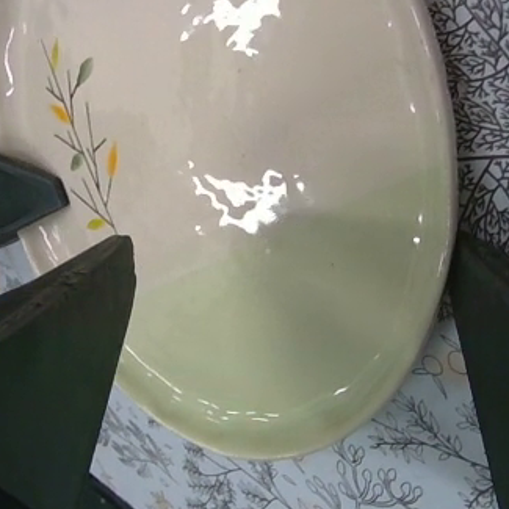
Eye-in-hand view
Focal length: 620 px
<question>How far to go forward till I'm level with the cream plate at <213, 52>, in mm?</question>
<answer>61 mm</answer>
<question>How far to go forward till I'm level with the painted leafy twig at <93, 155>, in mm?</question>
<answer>73 mm</answer>
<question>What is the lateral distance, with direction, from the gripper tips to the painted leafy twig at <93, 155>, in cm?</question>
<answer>left 7.6 cm</answer>
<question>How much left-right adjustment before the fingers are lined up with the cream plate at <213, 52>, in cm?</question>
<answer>left 2.3 cm</answer>
